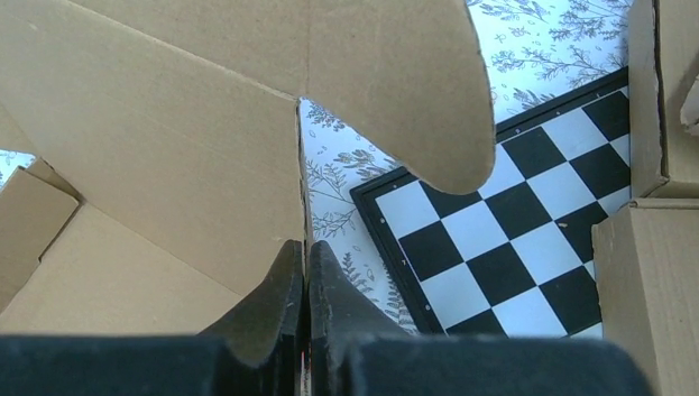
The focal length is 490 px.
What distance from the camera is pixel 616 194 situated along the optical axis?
0.364 meters

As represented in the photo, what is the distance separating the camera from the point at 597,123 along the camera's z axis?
38.7 cm

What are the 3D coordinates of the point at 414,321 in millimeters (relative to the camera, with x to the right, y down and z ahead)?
(44, 85, 340)

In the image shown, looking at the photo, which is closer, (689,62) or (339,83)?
(339,83)

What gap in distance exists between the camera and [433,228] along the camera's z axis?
1.189 feet

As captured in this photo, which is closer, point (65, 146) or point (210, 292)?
point (65, 146)

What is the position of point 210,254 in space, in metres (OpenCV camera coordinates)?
(-0.091, 0.037, 0.310)

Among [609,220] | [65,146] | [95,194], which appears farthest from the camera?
[95,194]

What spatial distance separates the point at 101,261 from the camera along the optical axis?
1.247ft

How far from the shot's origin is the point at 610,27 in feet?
1.459

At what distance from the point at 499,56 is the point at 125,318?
1.261 feet

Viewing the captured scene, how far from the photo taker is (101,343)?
0.032 metres

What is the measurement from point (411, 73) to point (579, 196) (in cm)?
30.3

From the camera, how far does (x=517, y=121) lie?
15.43 inches

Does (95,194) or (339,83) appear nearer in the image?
(339,83)

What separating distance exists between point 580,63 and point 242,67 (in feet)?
1.270

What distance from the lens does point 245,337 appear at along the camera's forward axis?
0.248 feet

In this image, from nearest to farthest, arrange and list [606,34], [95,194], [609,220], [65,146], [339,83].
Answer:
[339,83] → [65,146] → [609,220] → [95,194] → [606,34]

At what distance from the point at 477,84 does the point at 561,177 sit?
29.9cm

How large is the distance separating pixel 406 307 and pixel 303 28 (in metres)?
0.285

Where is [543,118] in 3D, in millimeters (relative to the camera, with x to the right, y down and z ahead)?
(151, -63, 392)

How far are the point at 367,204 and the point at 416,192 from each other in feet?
0.126

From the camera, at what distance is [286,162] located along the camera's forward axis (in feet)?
0.510
